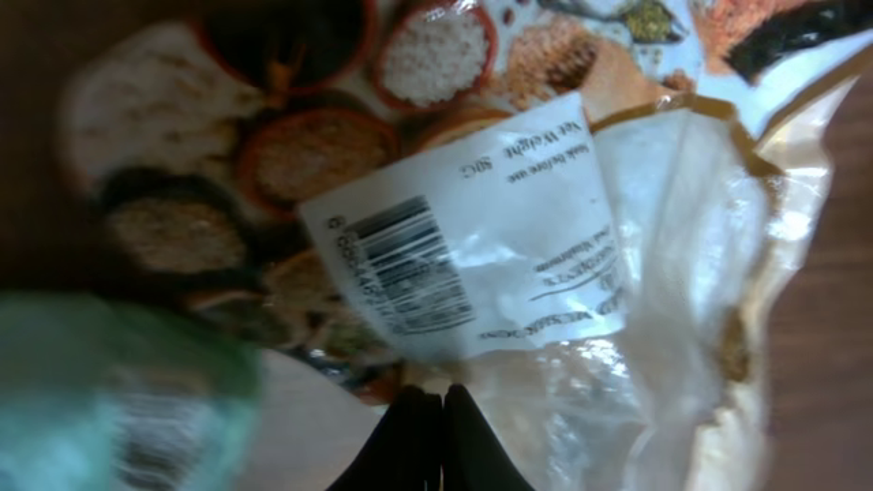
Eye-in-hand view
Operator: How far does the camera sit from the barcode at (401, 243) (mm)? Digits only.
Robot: 86
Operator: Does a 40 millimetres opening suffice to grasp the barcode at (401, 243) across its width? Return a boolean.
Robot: true
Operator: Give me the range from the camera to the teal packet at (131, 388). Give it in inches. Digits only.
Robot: 3.1
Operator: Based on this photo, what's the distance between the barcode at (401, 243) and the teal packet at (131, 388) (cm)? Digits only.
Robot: 5.6
